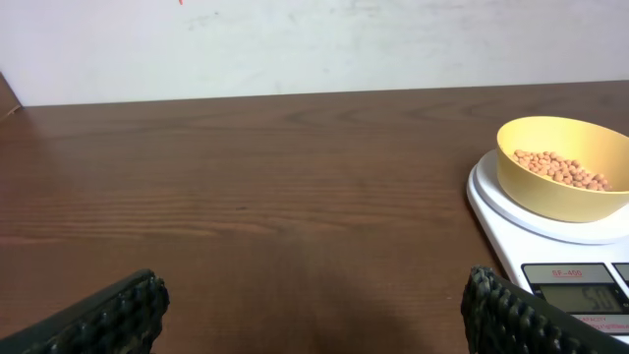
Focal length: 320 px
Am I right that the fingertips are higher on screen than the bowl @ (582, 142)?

no

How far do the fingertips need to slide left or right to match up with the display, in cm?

right: 19.4 centimetres

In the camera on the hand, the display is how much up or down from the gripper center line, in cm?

down: 11.2 centimetres

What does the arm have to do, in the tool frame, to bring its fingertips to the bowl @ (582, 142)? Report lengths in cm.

right: 26.8 centimetres; down: 3.6 centimetres; forward: 23.1 centimetres

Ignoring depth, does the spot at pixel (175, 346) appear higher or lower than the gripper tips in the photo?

lower

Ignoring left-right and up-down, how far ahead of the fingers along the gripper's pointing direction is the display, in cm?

around 10.0 centimetres

